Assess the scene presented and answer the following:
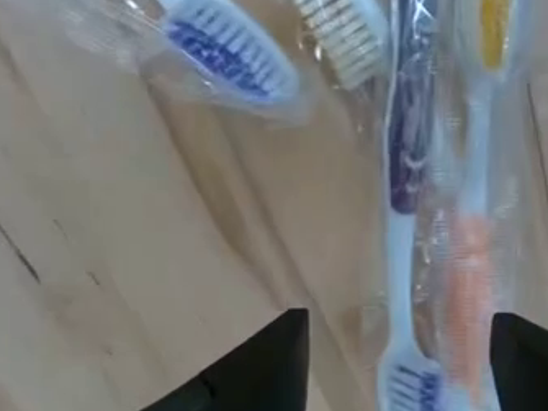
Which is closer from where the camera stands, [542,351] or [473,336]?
[542,351]

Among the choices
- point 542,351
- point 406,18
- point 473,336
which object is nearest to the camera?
point 542,351

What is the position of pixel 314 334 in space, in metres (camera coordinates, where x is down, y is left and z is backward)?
(0.037, -0.012, -0.150)

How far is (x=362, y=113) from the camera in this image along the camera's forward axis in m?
0.134

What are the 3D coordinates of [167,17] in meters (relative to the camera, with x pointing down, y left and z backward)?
(-0.041, 0.023, -0.125)

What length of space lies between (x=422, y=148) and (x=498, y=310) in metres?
0.056

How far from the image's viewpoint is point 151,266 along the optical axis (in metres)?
0.141

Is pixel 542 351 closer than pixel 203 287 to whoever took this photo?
Yes

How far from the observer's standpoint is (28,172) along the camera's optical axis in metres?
0.132

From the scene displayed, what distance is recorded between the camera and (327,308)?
0.148m

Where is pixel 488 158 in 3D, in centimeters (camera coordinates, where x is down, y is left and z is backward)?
(-1.3, -5.8, -13.8)

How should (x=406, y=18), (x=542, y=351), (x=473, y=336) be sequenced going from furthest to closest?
(x=473, y=336) > (x=406, y=18) > (x=542, y=351)

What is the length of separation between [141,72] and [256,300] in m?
0.063

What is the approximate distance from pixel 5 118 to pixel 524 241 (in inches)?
5.35

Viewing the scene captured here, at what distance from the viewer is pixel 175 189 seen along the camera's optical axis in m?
0.136

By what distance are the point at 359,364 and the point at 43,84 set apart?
0.356 ft

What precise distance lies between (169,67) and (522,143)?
93mm

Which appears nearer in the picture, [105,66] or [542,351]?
[542,351]

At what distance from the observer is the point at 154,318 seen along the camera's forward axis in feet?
0.475

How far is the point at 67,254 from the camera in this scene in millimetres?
138

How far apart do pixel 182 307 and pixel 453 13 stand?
0.101 m

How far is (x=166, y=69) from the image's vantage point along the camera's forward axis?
12.8 cm

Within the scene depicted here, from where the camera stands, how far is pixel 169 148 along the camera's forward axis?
133 millimetres
